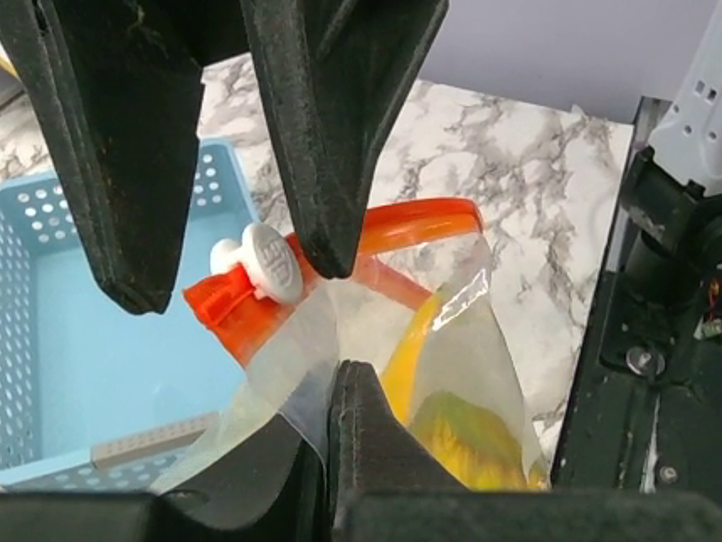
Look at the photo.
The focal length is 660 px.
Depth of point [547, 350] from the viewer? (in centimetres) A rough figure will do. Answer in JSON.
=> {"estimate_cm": 55}
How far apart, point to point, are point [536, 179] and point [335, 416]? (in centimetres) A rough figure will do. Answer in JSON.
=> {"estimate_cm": 63}
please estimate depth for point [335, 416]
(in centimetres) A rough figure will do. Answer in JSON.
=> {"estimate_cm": 11}
